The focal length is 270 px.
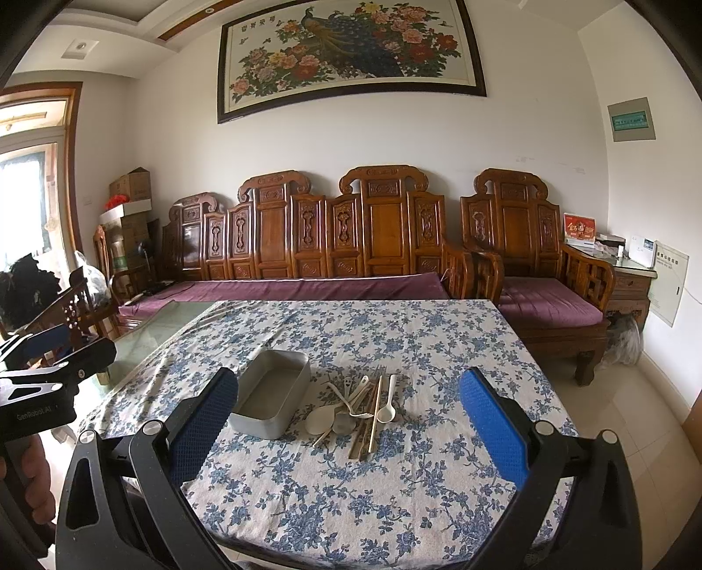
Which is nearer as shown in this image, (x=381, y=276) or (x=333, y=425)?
(x=333, y=425)

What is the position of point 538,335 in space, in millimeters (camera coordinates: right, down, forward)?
(776, 160, 908)

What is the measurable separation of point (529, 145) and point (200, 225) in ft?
7.694

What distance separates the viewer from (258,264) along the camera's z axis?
66.75 inches

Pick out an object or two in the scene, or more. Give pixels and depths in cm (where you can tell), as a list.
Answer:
- empty grey metal box [271, 392]: 53.5 cm
- floral tablecloth [373, 473]: 34.6 cm
- side cabinet [632, 280]

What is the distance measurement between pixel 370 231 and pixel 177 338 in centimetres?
116.7

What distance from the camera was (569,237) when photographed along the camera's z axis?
1292 mm

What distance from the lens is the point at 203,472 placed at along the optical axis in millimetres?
331

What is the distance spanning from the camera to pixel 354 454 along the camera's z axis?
1.265 ft

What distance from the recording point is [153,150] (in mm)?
1632

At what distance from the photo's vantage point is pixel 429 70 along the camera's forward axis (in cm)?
117.5

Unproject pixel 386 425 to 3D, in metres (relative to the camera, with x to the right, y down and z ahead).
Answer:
(0.066, 0.230, 0.438)

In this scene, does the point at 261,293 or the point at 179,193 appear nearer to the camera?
the point at 261,293

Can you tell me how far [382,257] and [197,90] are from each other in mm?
1985

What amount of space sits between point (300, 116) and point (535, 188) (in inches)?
61.37

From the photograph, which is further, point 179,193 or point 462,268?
point 179,193

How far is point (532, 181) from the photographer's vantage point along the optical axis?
4.211 ft

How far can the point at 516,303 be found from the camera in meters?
1.011
